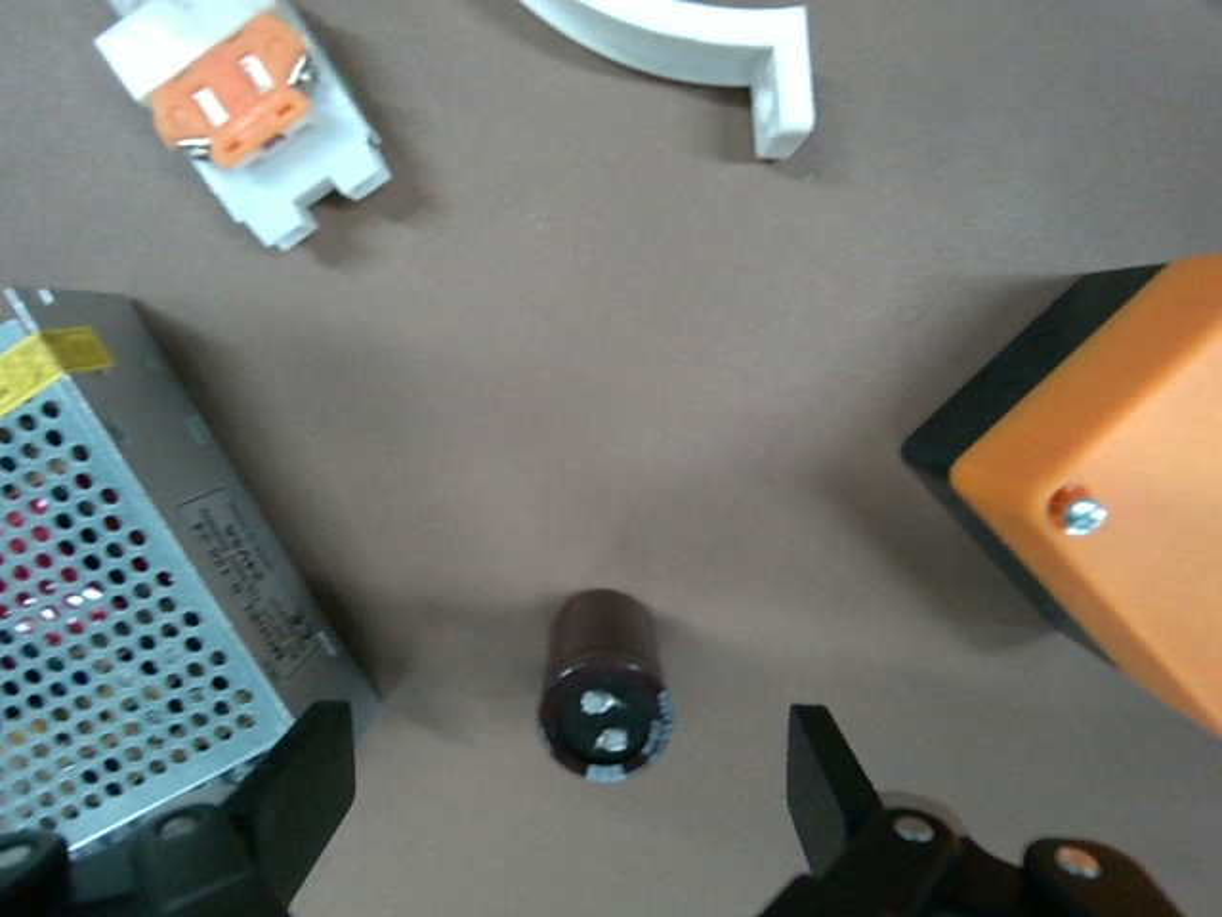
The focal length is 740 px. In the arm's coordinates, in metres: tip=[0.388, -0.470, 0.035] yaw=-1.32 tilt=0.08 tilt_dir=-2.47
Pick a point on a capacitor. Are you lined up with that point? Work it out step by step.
Capacitor: pixel (610, 684)
Where the gripper would land: (570, 746)
Error right in the picture ~ 0.010 m
Error up in the picture ~ 0.015 m
Picture right, in the arm's axes = (cos(yaw), sin(yaw)) = (cos(-1.32), sin(-1.32)) = (0.248, -0.969)
Picture up, in the arm's axes = (-sin(yaw), cos(yaw)) = (0.969, 0.248)
Move = error right * picture right + error up * picture up = 0.010 * (0.248, -0.969) + 0.015 * (0.969, 0.248) = (0.017, -0.006) m
Goal = tip + move = (0.388, -0.470) + (0.017, -0.006) = (0.405, -0.476) m
Length of the move = sqrt(0.017**2 + (-0.006)**2) = 0.018 m
Lined up (within 0.02 m)? 0.018 < 0.02, so yes
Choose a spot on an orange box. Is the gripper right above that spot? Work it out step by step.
Orange box: pixel (1100, 495)
Where the gripper would land: (570, 746)
Error right in the picture ~ 0.101 m
Error up in the picture ~ 0.058 m
Picture right, in the arm's axes = (cos(yaw), sin(yaw)) = (cos(-1.32), sin(-1.32)) = (0.248, -0.969)
Picture up, in the arm's axes = (-sin(yaw), cos(yaw)) = (0.969, 0.248)
Move = error right * picture right + error up * picture up = 0.101 * (0.248, -0.969) + 0.058 * (0.969, 0.248) = (0.081, -0.083) m
Goal = tip + move = (0.388, -0.470) + (0.081, -0.083) = (0.469, -0.553) m
Length of the move = sqrt(0.081**2 + (-0.083)**2) = 0.116 m
Lined up (within 0.02 m)? 0.116 >= 0.02, so no
